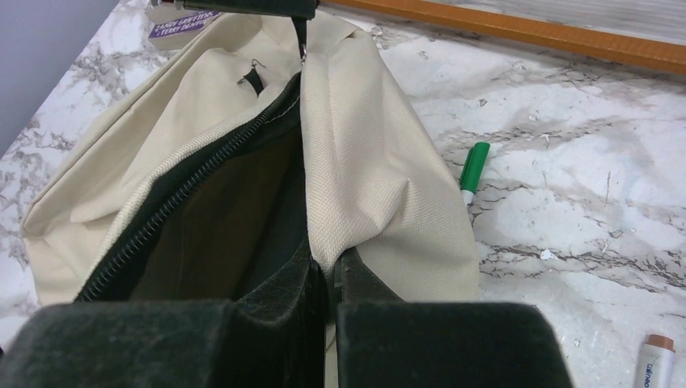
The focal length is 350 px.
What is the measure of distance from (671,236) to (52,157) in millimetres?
678

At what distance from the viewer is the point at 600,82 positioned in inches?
10.46

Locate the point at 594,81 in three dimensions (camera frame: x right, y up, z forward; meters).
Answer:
(0.192, 0.089, 0.268)

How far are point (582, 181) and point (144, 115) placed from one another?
355 millimetres

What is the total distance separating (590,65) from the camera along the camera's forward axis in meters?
0.273

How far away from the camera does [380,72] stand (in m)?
0.189

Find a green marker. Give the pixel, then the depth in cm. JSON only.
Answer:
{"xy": [473, 174], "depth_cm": 26.3}

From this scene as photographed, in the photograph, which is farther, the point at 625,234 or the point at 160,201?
the point at 625,234

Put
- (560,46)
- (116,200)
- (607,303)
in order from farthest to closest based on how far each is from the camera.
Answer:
(116,200) → (560,46) → (607,303)

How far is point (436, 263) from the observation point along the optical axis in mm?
156

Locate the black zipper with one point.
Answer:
[186,194]

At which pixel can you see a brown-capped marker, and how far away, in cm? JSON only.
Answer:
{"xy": [655, 360], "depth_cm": 19.0}

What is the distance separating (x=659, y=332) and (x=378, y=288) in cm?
21.4

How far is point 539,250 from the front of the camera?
23.7 centimetres

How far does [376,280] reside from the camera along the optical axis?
0.091 meters

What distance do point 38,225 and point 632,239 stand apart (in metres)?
0.466

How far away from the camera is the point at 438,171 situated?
160 mm

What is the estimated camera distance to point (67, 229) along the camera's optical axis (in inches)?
12.26

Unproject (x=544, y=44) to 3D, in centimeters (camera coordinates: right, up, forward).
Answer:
(15.7, 12.0, 27.3)

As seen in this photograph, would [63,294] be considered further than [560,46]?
Yes
